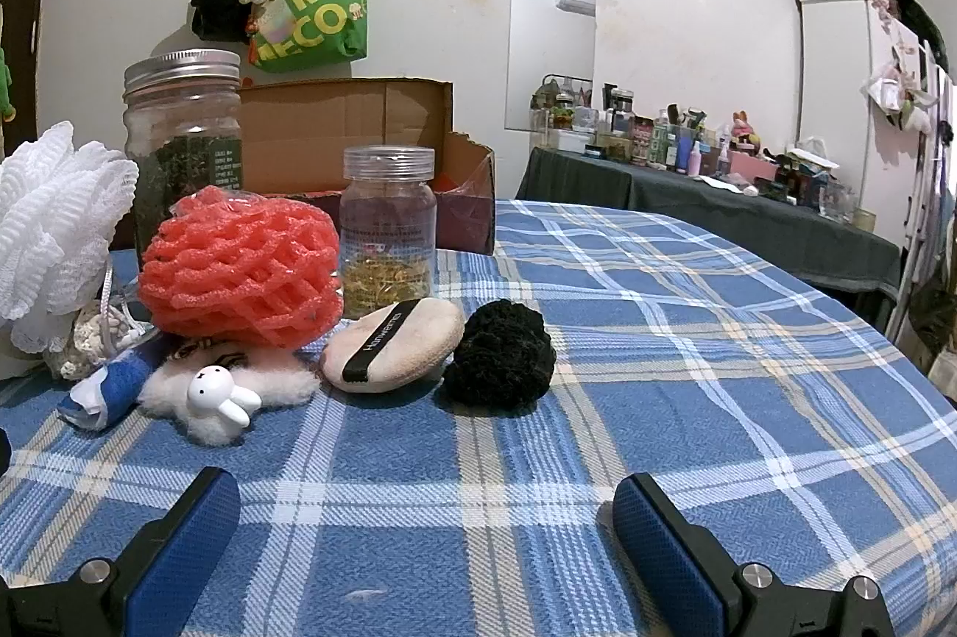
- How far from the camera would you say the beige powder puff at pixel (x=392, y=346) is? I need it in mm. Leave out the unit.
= 153
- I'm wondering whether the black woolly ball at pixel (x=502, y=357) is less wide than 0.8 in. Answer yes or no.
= No.
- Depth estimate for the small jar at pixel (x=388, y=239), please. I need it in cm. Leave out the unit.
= 19.0
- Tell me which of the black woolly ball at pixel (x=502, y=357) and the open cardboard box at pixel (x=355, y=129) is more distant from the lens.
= open cardboard box
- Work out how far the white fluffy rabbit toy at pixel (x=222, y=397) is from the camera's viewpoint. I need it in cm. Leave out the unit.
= 12.5
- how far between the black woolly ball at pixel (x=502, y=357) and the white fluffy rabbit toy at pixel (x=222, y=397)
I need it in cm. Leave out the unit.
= 8.6
